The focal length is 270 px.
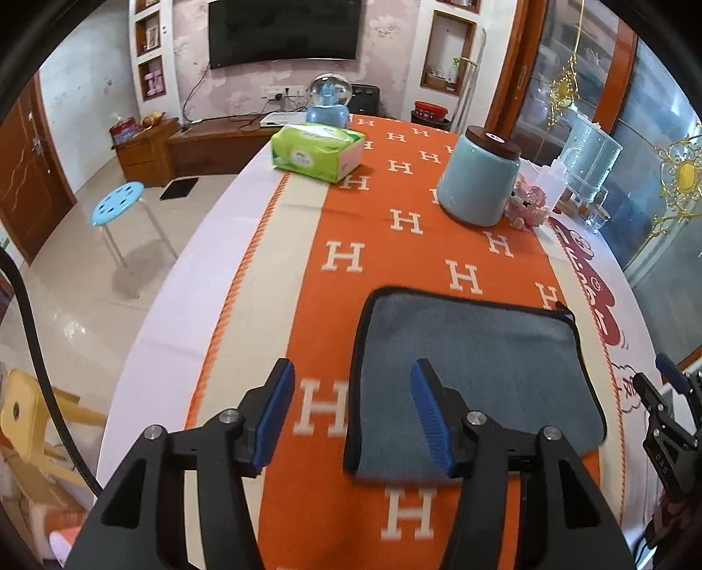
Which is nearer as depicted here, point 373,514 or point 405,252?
point 373,514

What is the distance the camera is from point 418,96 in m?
1.468

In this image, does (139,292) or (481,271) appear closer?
(481,271)

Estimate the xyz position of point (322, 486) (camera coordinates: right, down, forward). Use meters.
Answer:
(-0.021, 0.151, 0.176)

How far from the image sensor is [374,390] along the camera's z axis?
20.9 centimetres

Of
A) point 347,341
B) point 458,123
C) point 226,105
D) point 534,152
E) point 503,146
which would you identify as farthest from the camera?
point 226,105

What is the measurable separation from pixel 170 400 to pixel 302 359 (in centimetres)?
13.7

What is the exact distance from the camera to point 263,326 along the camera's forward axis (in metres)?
0.256

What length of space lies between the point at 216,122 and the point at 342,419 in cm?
237.8

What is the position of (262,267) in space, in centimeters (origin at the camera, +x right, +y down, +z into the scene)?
(-10.1, -3.4, 30.0)

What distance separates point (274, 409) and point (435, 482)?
0.584ft

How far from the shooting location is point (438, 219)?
0.385 metres

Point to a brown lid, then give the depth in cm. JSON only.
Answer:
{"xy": [488, 144], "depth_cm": 29.0}

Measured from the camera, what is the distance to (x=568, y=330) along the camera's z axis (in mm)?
268

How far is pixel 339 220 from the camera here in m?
0.359

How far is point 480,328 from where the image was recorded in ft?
0.873

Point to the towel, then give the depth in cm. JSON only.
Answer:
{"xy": [474, 377], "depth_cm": 23.0}

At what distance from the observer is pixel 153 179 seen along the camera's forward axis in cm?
167.3

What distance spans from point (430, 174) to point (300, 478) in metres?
0.527

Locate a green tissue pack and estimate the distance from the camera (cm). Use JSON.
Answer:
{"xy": [318, 151], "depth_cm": 37.6}
